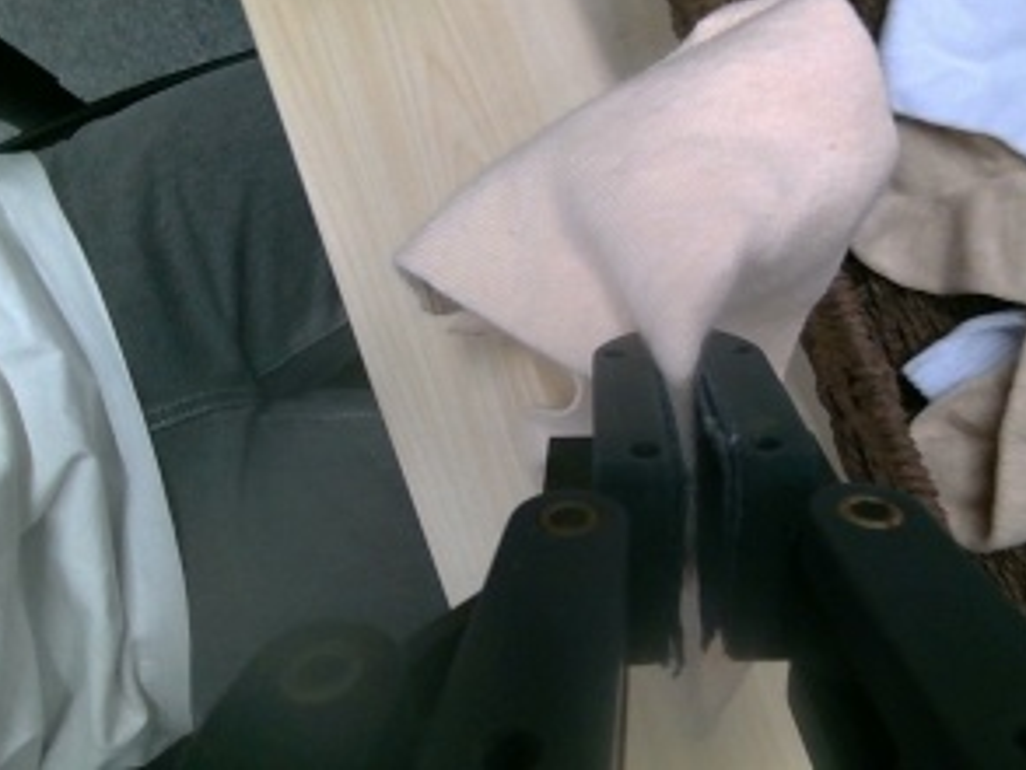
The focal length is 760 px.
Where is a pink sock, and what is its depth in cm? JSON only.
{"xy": [705, 176], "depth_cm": 12.9}
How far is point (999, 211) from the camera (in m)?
0.265
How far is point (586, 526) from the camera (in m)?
0.070
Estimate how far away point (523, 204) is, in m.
0.137
